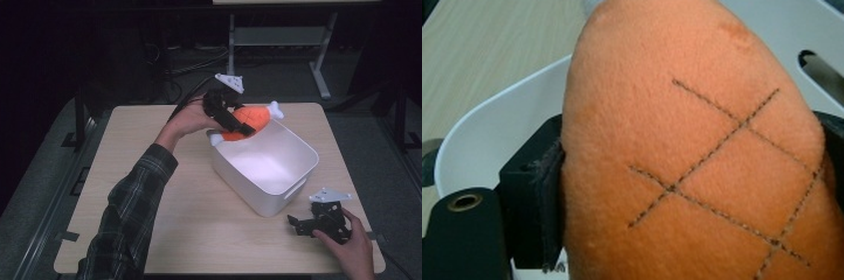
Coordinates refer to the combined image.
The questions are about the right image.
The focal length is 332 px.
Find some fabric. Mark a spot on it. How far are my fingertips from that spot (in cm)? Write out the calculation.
Where the fingertips would meet: at (694, 133), depth: about 11.4 cm
Fabric: at (689, 157), depth: about 6.6 cm
Forward = object depth - fingertip depth = 6.6 - 11.4 = -4.8 cm
Right of the fingertips: about -0.5 cm
Down from the fingertips: about 0.2 cm
Distance = sqrt(forward^2 + right^2 + down^2) = sqrt((-4.8)^2 + (-0.5)^2 + 0.2^2) = 4.8 cm
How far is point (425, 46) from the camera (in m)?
0.382
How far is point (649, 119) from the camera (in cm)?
6.7
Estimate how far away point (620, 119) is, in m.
0.068
